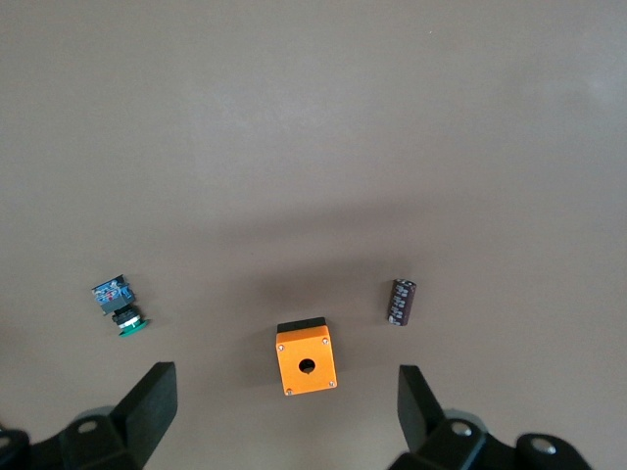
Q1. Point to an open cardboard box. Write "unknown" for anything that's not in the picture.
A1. unknown

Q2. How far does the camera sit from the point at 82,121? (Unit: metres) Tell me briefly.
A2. Somewhere near 0.481 m.

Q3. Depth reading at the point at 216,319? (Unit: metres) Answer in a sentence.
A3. I'd estimate 0.549 m.

